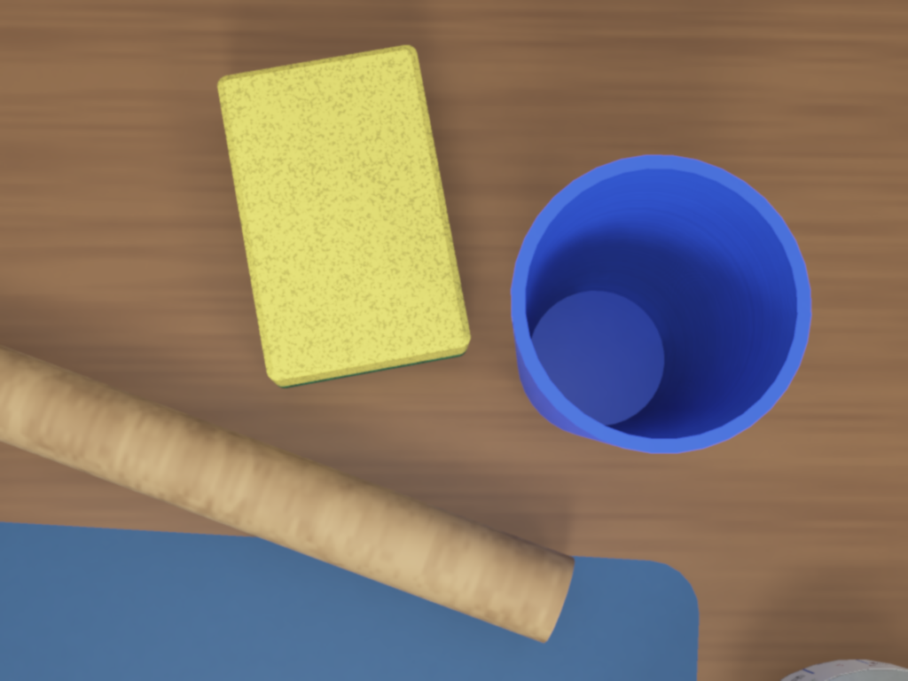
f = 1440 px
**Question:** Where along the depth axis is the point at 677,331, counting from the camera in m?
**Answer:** About 0.402 metres.

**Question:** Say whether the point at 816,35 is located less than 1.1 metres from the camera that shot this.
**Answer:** yes

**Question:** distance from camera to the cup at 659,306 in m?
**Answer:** That's 0.406 metres.

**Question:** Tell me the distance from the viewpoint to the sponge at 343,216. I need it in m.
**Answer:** Roughly 0.396 metres from the viewpoint.

